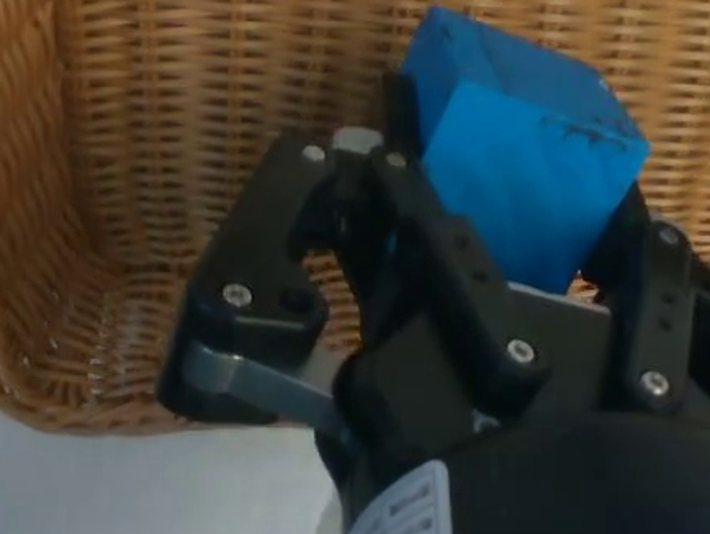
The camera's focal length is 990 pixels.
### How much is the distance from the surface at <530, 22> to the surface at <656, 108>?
2.2 inches

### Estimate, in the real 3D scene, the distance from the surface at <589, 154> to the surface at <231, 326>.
3.6 inches

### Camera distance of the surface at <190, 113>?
12.6 inches

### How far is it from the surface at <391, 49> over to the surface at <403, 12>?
0.5 inches

